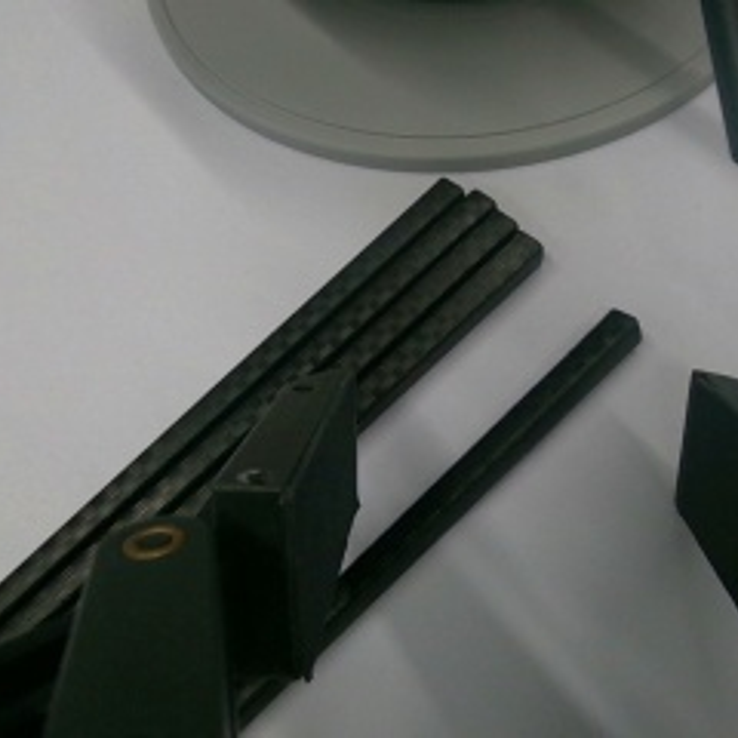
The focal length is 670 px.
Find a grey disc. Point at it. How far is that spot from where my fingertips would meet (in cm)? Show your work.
Where the fingertips would meet: at (507, 407), depth ≈ 11.2 cm
Grey disc: at (435, 84), depth ≈ 14.6 cm
Ahead = object depth - fingertip depth = 14.6 - 11.2 = 3.4 cm
Right of the fingertips ≈ -1.3 cm
Down from the fingertips ≈ -6.9 cm
Total distance = √(ahead² + right² + down²) = √(3.4² + (-1.3)² + (-6.9)²) = 7.8 cm
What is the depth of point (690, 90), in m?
0.143
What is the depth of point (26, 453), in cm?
12.1
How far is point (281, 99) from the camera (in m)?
0.147
